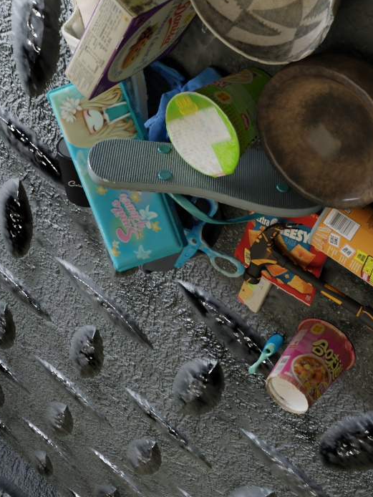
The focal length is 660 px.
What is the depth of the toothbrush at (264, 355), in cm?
105.0
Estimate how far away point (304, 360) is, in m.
0.875
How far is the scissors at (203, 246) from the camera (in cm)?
83.3
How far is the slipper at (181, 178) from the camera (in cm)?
75.8
